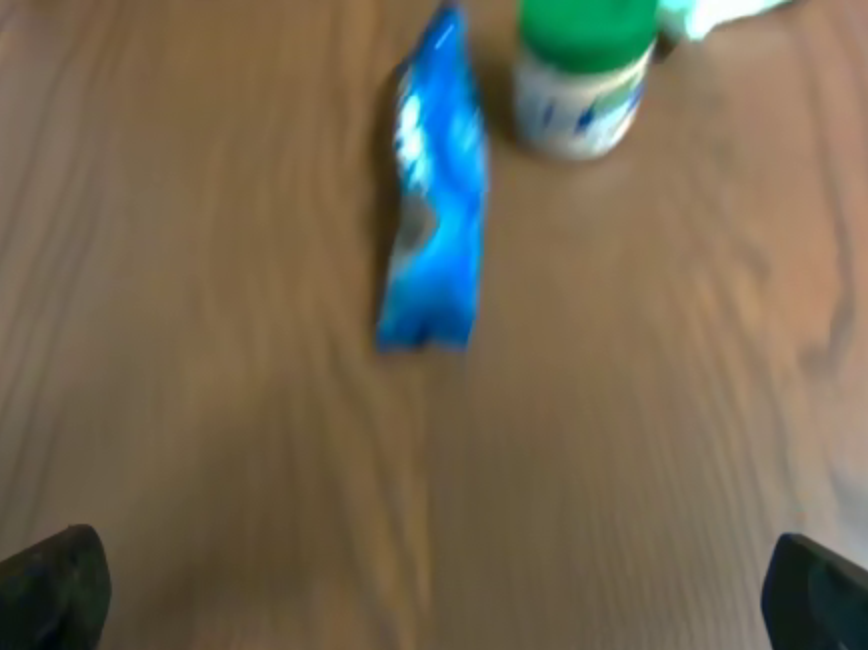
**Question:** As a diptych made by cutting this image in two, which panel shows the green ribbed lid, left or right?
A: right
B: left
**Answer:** A

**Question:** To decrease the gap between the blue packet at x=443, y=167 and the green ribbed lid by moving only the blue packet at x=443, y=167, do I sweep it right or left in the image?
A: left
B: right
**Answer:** B

